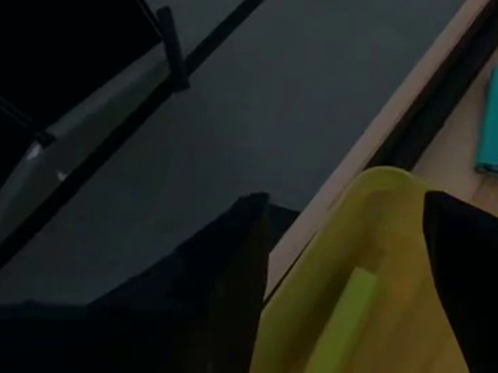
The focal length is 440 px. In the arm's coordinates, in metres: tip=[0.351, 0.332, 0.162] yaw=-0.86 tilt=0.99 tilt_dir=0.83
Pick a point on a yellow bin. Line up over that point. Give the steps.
Yellow bin: pixel (367, 292)
Spot straight below the gripper: (381, 333)
Gap right in the picture ~ -0.005 m
Gap up in the picture ~ 0.016 m
Picture right, in the arm's axes = (cos(yaw), sin(yaw)) = (cos(-0.86), sin(-0.86)) = (0.652, -0.758)
Picture up, in the arm's axes = (-sin(yaw), cos(yaw)) = (0.758, 0.652)
Move = gap right * picture right + gap up * picture up = -0.005 * (0.652, -0.758) + 0.016 * (0.758, 0.652) = (0.009, 0.014) m
Target = tip + move = (0.351, 0.332) + (0.009, 0.014) = (0.360, 0.346) m
Length of the move = sqrt(0.009**2 + 0.014**2) = 0.017 m
Lined up already (within 0.02 m)? 0.017 < 0.02, so yes
